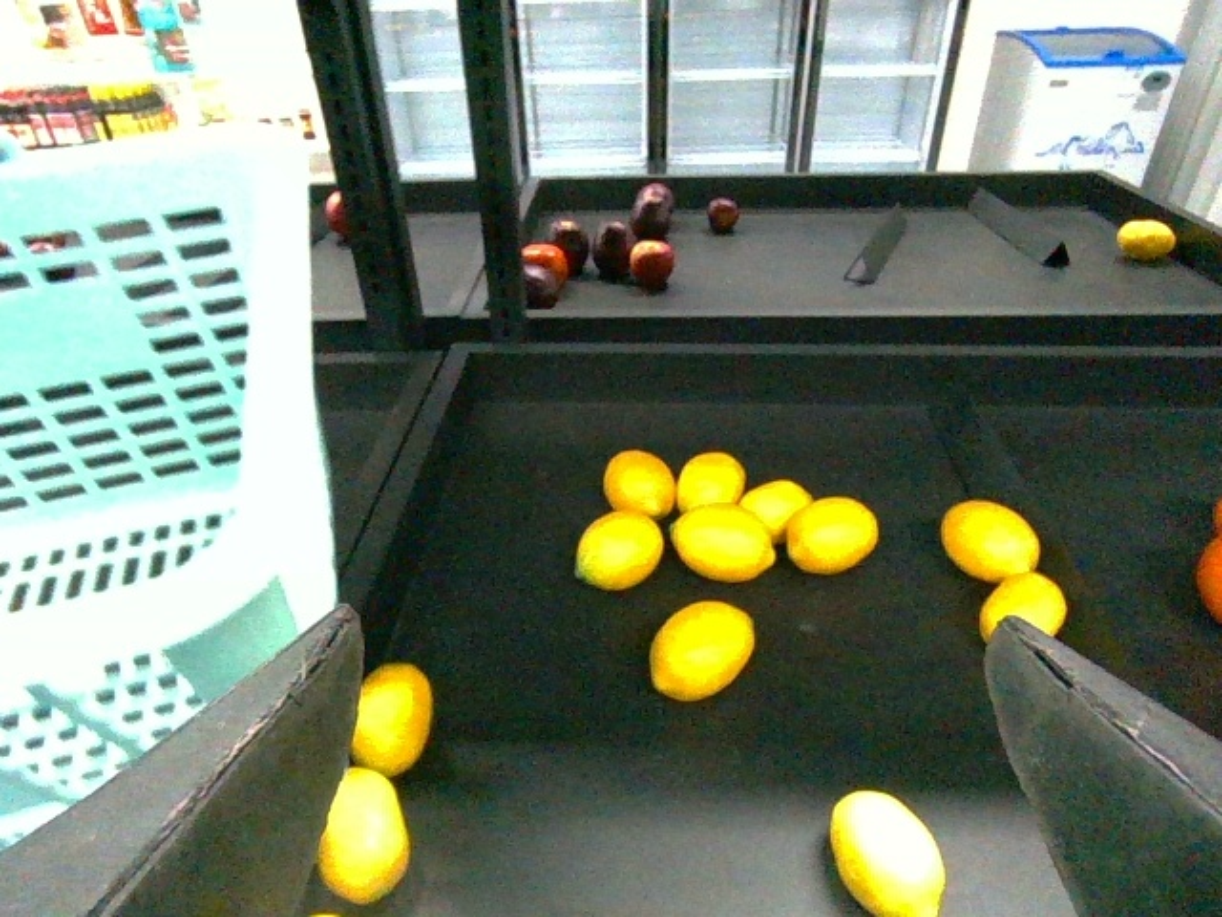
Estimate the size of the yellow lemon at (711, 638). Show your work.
Physical size ≈ 8.7 cm
Edge pixels: (660, 690), (740, 610)
Size in pixels = √((740 - 660)² + (690 - 610)²) = 113 px
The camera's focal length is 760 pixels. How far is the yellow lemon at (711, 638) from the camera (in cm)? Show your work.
Depth = focal length · physical size / size in pixels = 760 · 8.7 / 113 = 58.5 cm
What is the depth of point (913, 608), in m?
0.649
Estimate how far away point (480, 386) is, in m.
0.941
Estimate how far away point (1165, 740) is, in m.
0.075
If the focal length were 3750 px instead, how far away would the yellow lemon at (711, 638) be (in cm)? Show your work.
Depth = focal length · physical size / size in pixels = 3750 · 8.7 / 113 = 288.7 cm
